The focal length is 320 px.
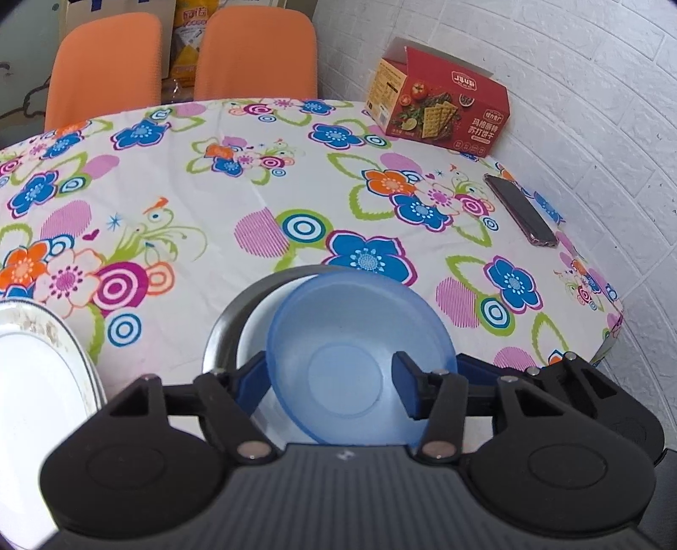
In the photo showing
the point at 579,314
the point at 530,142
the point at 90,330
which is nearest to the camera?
the point at 90,330

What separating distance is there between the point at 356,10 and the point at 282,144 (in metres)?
0.847

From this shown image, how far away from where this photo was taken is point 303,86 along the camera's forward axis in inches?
32.37

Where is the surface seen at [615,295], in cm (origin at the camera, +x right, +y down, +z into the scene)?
(44.3, 2.4, 38.5)

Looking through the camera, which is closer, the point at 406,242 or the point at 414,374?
the point at 414,374

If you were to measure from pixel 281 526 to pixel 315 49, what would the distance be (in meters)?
1.059

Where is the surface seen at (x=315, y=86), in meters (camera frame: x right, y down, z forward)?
(-0.106, -0.608, 0.845)

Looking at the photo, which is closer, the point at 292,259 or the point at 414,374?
the point at 414,374

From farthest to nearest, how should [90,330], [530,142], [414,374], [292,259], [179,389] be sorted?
[530,142], [292,259], [90,330], [414,374], [179,389]

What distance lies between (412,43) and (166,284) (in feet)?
1.703

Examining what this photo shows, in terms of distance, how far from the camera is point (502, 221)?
0.405 m

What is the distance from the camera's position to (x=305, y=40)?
0.746 m

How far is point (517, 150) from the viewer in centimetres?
50.8

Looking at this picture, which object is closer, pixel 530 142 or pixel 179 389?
pixel 179 389

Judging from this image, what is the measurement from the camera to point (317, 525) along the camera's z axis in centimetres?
3.9

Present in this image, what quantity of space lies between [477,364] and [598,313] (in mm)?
348

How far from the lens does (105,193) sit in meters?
0.241

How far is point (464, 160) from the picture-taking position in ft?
1.666

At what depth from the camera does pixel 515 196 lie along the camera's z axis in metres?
0.454

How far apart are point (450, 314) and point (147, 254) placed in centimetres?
26.1

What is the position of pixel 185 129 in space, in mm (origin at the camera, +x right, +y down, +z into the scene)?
(-219, -203, 345)

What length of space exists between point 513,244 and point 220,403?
39.9 cm

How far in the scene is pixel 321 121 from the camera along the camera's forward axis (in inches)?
17.65
